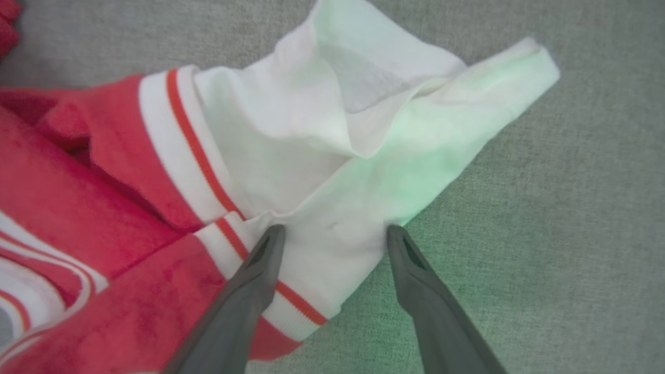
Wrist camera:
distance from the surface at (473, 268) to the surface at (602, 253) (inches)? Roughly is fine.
Around 2 inches.
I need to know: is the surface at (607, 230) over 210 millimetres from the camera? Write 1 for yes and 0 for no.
0
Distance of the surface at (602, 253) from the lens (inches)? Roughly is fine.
Around 4 inches.
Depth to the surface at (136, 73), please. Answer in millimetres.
Around 95 millimetres.
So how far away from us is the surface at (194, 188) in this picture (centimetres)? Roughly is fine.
Around 9 centimetres.
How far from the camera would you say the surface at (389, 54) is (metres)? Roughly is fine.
Around 0.09 metres.
